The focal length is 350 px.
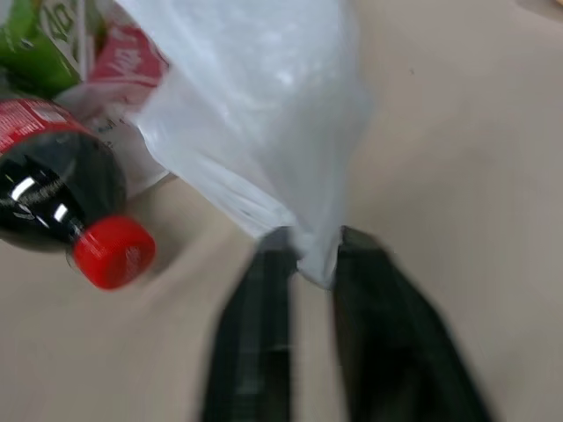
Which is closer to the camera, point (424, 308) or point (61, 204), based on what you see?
point (424, 308)

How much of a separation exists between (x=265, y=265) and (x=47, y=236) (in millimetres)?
117

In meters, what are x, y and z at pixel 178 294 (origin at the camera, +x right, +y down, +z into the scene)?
(-0.047, 0.040, 0.166)

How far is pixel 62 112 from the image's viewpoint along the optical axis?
17.0cm

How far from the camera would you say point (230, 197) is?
11.6cm

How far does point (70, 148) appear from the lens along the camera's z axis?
15.3 centimetres

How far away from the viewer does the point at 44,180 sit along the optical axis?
14.2 cm

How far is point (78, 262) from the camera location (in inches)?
5.53

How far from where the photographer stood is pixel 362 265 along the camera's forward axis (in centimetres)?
7.3

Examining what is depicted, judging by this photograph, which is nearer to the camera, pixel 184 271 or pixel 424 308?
pixel 424 308

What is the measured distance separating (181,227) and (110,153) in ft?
0.17

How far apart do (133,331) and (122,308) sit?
0.01 m

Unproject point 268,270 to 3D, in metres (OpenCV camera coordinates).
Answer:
(-0.002, 0.012, 0.072)

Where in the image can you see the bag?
(254, 113)

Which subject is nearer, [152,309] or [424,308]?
[424,308]

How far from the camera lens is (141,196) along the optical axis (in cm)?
19.5

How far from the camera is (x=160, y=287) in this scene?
0.17m

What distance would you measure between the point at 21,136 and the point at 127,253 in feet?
0.23
